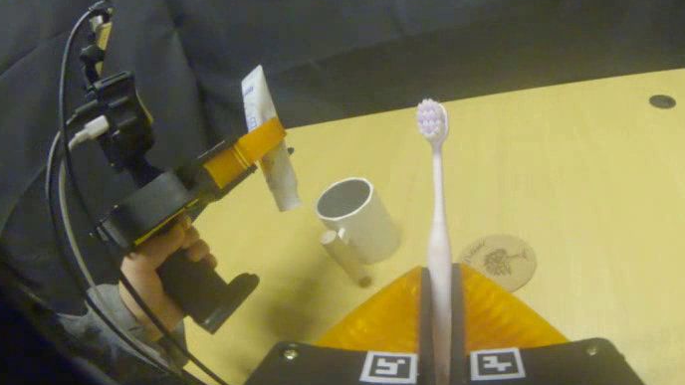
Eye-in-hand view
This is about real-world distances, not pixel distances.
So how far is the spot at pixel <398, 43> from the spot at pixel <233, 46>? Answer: 55.5 centimeters
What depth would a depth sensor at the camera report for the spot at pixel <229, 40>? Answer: 87.3 centimeters
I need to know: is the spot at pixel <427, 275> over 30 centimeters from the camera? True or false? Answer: false
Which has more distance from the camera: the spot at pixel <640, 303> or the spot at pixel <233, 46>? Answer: the spot at pixel <233, 46>
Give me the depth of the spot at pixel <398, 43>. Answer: 65.7 centimeters
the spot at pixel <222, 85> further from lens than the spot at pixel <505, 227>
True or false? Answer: true
